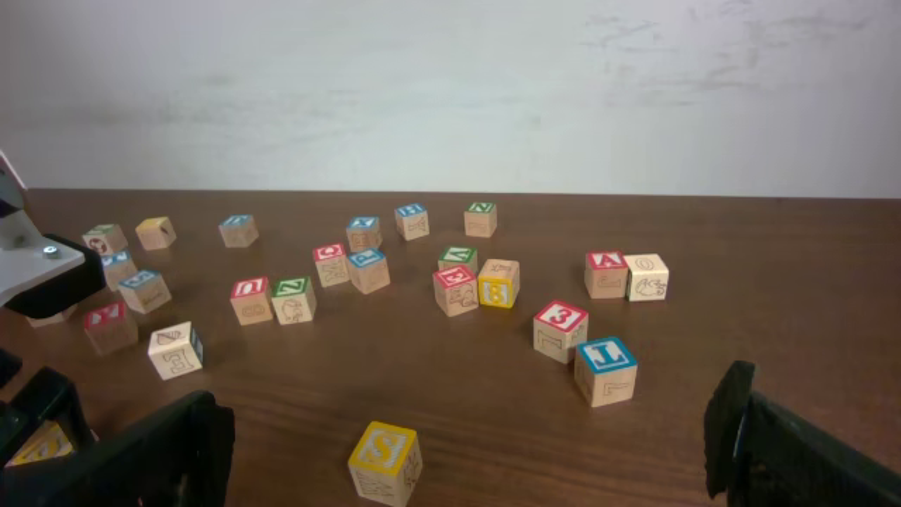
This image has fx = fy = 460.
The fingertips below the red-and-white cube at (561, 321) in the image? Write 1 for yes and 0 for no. 1.
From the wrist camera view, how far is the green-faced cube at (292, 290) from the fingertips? Around 0.345m to the green-faced cube at (292, 290).
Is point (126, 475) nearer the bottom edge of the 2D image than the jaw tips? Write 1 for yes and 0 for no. 1.
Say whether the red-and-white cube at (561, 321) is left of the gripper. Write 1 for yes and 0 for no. 0
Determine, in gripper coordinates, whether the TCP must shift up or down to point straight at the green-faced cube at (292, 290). In the gripper frame, the vertical direction toward the green-faced cube at (292, 290) is down.
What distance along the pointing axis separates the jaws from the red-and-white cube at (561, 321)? I'd say 0.213m.
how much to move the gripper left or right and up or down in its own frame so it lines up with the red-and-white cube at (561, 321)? It's 0.083m to the right and 0.115m down in the gripper's frame.
